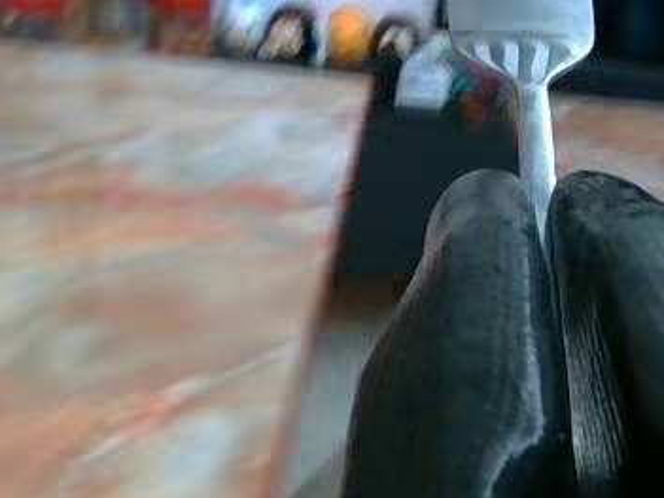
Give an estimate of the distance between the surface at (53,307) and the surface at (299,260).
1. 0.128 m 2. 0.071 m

1. 0.128 m

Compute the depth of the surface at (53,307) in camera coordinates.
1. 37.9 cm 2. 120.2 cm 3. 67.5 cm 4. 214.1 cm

1. 37.9 cm

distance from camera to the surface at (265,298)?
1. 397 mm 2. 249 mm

1. 397 mm

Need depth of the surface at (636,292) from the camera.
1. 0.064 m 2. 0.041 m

1. 0.064 m

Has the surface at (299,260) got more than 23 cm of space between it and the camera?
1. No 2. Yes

2. Yes

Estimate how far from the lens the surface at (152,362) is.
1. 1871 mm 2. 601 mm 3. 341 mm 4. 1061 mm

3. 341 mm

